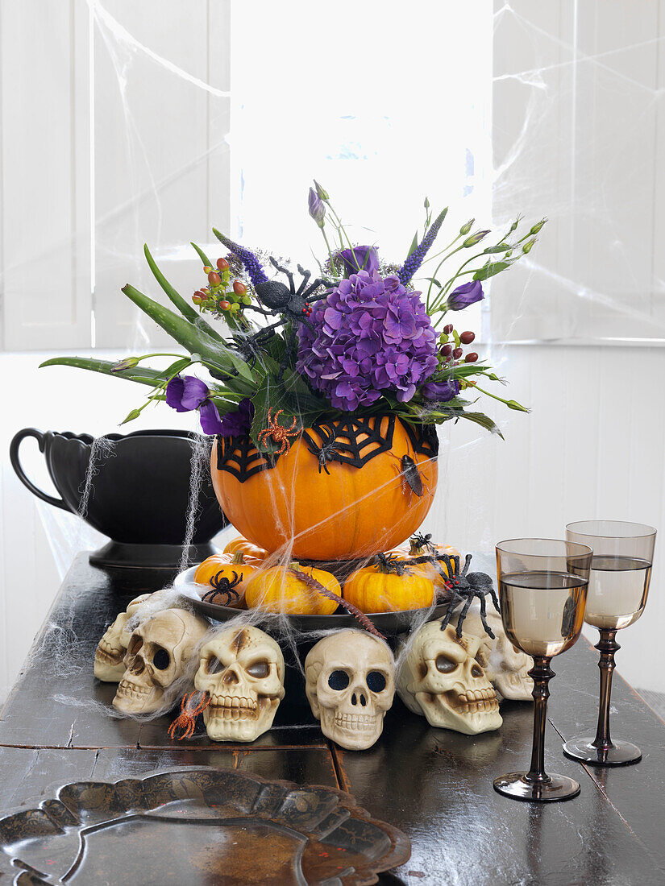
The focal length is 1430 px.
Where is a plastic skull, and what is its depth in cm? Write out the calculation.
Position in the image: (351, 687)
Edge pixels: (347, 630), (354, 750)
Size in the image = sqrt((354 - 347)^2 + (750 - 630)^2) = 120 px
Real size ≈ 10.5 cm
Distance = focal length * real size / size in the image = 1430 * 10.5 / 120 = 125.1 cm
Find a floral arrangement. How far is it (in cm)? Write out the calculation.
Position in the image: (326, 334)
Edge pixels: (45, 362), (528, 253)
Size in the image = sqrt((528 - 45)^2 + (362 - 253)^2) = 495 px
Real size ≈ 47.4 cm
Distance = focal length * real size / size in the image = 1430 * 47.4 / 495 = 136.9 cm
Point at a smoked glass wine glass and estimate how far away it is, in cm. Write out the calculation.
Position in the image: (542, 638)
Edge pixels: (537, 799), (543, 539)
Size in the image = sqrt((543 - 537)^2 + (799 - 539)^2) = 260 px
Real size ≈ 20.9 cm
Distance = focal length * real size / size in the image = 1430 * 20.9 / 260 = 114.9 cm
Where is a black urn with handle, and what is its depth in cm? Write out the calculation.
Position in the image: (130, 494)
Edge pixels: (14, 439), (215, 534)
Size in the image = sqrt((215 - 14)^2 + (534 - 439)^2) = 222 px
Real size ≈ 28.4 cm
Distance = focal length * real size / size in the image = 1430 * 28.4 / 222 = 182.9 cm
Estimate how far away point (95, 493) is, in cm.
179.7
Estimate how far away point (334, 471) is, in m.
1.373
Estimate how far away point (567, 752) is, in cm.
122.4
